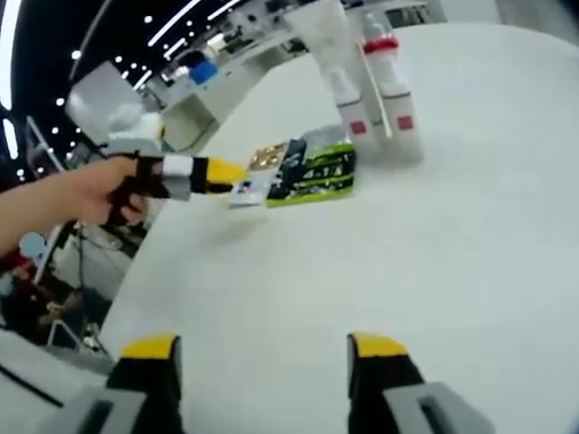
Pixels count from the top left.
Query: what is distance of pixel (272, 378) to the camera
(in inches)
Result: 6.3 inches.
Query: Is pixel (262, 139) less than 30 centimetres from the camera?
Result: no
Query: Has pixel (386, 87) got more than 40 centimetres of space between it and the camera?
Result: no
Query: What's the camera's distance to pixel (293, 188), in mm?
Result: That's 297 millimetres.
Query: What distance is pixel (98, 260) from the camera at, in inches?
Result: Roughly 42.6 inches.
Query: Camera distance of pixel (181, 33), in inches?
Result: Close to 142.9 inches.
